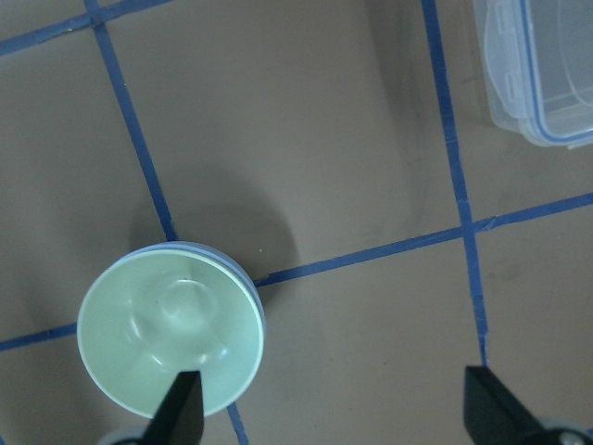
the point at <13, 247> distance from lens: 374 mm
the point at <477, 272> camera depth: 372 mm
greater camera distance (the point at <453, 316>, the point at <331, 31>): The point at <453, 316>
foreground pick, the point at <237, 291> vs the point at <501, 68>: The point at <501, 68>
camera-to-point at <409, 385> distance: 405 mm
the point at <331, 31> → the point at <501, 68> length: 123 mm
